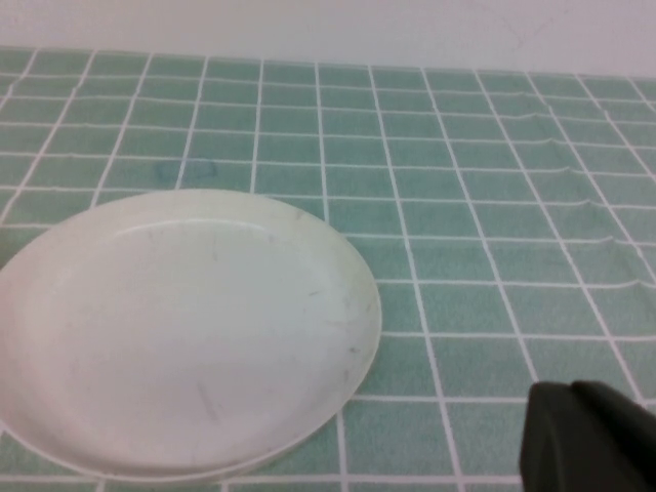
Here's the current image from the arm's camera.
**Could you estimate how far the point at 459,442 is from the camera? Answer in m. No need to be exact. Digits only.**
0.28

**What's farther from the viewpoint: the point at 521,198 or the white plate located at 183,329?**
point at 521,198

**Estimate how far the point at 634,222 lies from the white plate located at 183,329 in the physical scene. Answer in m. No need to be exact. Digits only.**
0.30

